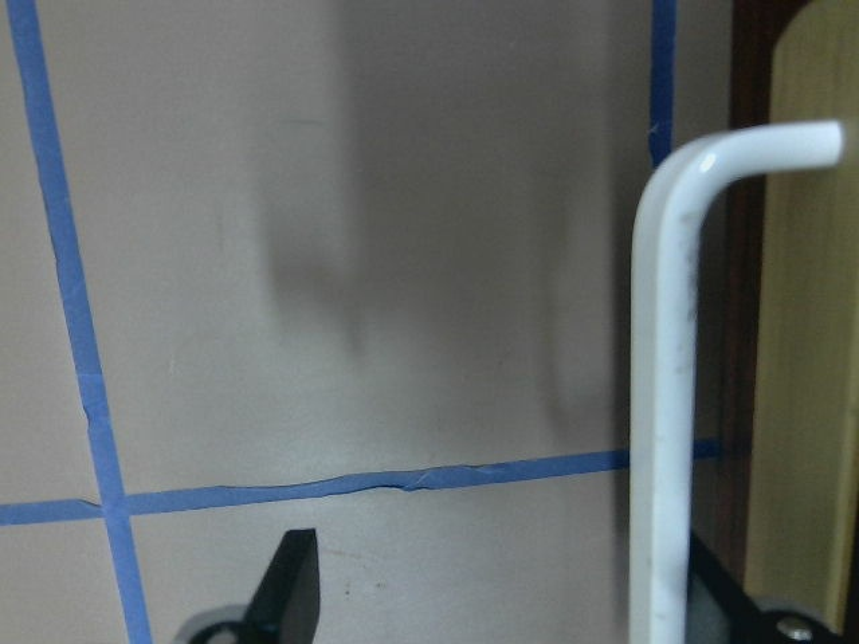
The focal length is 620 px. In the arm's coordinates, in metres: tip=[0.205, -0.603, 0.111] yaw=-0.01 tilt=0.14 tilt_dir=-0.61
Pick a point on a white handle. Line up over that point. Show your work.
White handle: at (693, 175)
Where the gripper would land: (432, 404)
Offset right in the image ≈ 0.049 m
Offset up in the image ≈ 0.092 m
Image right, in the arm's axes = (cos(yaw), sin(yaw)) = (cos(-0.01), sin(-0.01)) = (1.000, -0.010)
Image up, in the arm's axes = (-sin(yaw), cos(yaw)) = (0.010, 1.000)
Move = offset right * image right + offset up * image up = 0.049 * (1.000, -0.010) + 0.092 * (0.010, 1.000) = (0.050, 0.092) m
Goal = tip + move = (0.205, -0.603) + (0.050, 0.092) = (0.255, -0.511) m
Distance to move = sqrt(0.050^2 + 0.092^2) = 0.105 m
Lined up before moving (within 0.02 m)? 0.105 >= 0.02, so no
